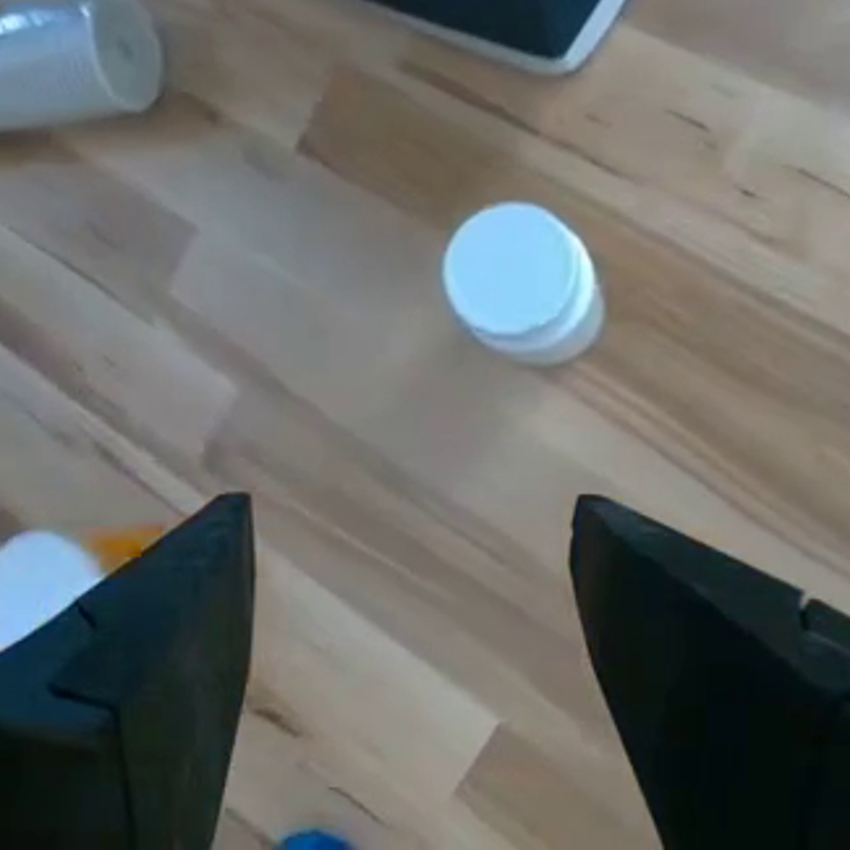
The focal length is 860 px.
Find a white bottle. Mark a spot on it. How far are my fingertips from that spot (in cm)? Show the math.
Where the fingertips would meet: at (430, 530), depth ≈ 10.9 cm
White bottle: at (519, 281), depth ≈ 22.5 cm
Ahead = object depth - fingertip depth = 22.5 - 10.9 = 11.6 cm
Right of the fingertips ≈ 3.5 cm
Down from the fingertips ≈ -4.6 cm
Distance = sqrt(ahead^2 + right^2 + down^2) = sqrt(11.6^2 + 3.5^2 + (-4.6)^2) = 13.0 cm
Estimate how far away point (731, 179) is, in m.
0.28
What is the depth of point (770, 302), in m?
0.27
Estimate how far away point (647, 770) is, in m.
0.09
